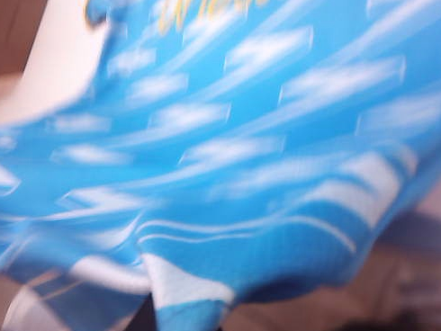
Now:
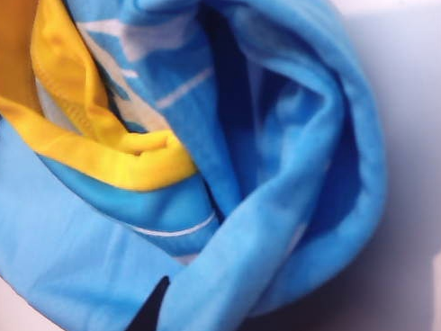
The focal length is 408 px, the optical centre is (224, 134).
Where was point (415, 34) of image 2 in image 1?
out of view
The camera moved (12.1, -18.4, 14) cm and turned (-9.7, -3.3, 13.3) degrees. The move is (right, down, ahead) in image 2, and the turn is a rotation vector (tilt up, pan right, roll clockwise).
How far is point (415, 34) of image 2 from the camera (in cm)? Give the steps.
In image 1: out of view, so can't triangulate
Depth ≈ 7.9 cm
